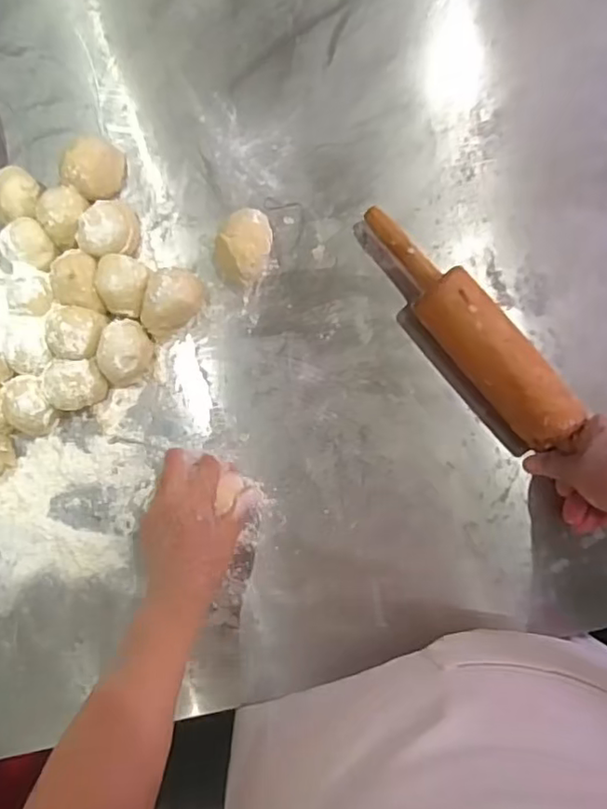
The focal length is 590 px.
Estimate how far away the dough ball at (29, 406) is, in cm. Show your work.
Edge pixels: (30, 375), (30, 436)
Physical size ≈ 6.0 cm
Apparent size = 436 - 375 = 61 px
Distance = focal length * physical size / apparent size = 590 * 6.0 / 61 = 58.0 cm
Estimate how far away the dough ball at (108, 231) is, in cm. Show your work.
Edge pixels: (75, 233), (141, 233)
Physical size ≈ 6.2 cm
Apparent size = 141 - 75 = 66 px
Distance = focal length * physical size / apparent size = 590 * 6.2 / 66 = 55.4 cm
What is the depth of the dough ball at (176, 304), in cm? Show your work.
Edge pixels: (168, 267), (168, 338)
Physical size ≈ 6.5 cm
Apparent size = 338 - 267 = 71 px
Distance = focal length * physical size / apparent size = 590 * 6.5 / 71 = 54.0 cm
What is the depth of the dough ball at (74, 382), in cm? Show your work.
Edge pixels: (41, 385), (108, 385)
Physical size ≈ 6.5 cm
Apparent size = 108 - 41 = 67 px
Distance = focal length * physical size / apparent size = 590 * 6.5 / 67 = 57.2 cm
